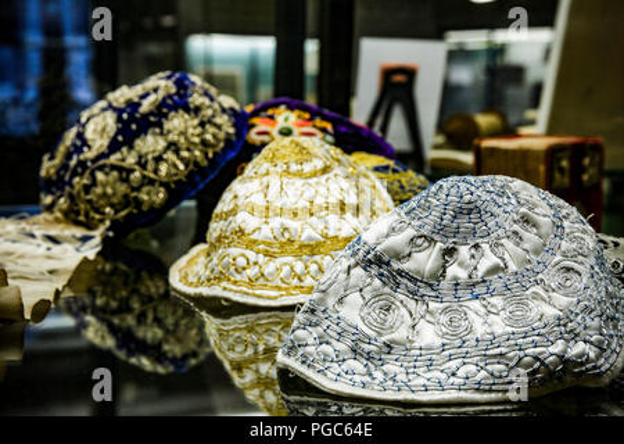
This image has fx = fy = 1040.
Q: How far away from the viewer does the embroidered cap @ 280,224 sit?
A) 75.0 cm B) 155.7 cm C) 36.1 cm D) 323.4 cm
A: A) 75.0 cm
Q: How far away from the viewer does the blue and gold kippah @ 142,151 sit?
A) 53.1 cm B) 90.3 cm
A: B) 90.3 cm
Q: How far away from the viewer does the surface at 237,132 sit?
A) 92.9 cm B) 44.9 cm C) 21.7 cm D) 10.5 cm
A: A) 92.9 cm
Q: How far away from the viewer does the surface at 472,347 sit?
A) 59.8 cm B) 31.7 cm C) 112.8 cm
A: A) 59.8 cm
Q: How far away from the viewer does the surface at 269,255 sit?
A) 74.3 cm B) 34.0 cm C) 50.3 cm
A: A) 74.3 cm
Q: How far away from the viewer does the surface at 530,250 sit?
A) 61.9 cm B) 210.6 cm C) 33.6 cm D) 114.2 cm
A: A) 61.9 cm
